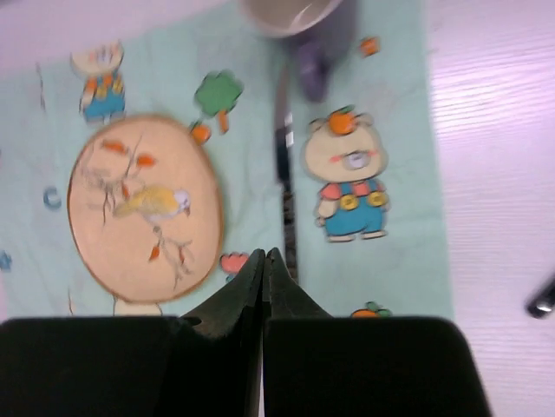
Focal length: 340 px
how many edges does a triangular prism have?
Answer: A triangular prism has 9 edges.
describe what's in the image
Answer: A wrist camera view, with a dark gripper at the bottom, of a light blue mat with cartoon bears on it, holding a round board with a painted bird, a knife and a purple mug.
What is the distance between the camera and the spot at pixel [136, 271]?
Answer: about 390 mm
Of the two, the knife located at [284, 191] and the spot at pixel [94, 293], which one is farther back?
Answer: the spot at pixel [94, 293]
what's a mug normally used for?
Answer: It's for drinking hot drinks like coffee or tea.
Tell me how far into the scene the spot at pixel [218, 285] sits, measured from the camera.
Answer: about 361 mm
